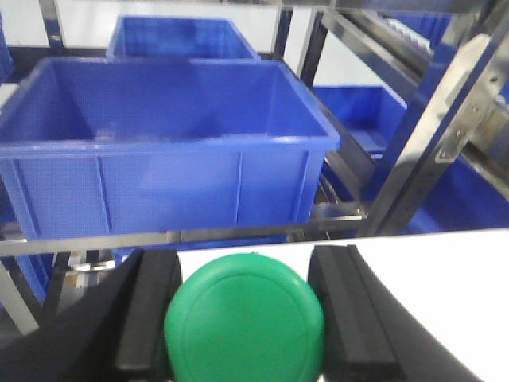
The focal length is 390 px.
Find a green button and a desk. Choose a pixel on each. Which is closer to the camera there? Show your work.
Green button: at (245, 319), depth ≈ 9.3 cm
Desk: at (445, 271), depth ≈ 57.6 cm
Comparison: 9.3 < 57.6
Closer to the camera: green button
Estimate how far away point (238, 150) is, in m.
0.539
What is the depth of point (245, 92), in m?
0.848
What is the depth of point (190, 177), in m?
0.561
